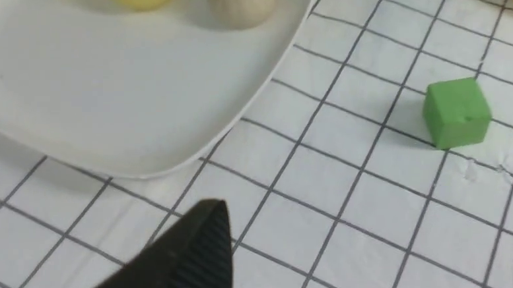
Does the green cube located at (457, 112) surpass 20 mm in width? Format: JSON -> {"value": true}
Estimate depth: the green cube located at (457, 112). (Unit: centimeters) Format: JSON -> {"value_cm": 38.4}
